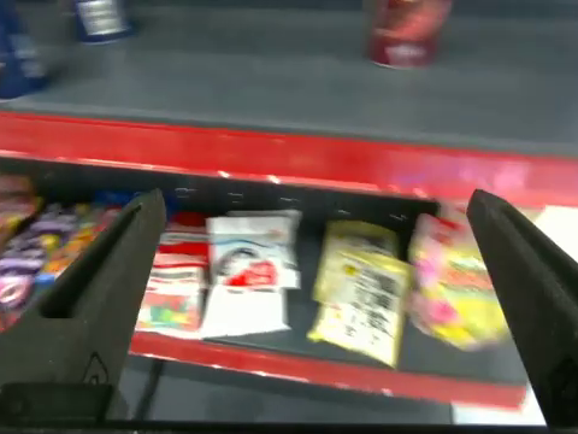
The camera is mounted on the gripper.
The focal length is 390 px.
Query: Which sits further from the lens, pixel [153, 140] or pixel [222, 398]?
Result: pixel [222, 398]
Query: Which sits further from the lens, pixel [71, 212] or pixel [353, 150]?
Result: pixel [71, 212]
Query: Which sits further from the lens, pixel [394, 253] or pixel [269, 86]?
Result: pixel [394, 253]
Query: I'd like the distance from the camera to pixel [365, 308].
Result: 26.4 inches
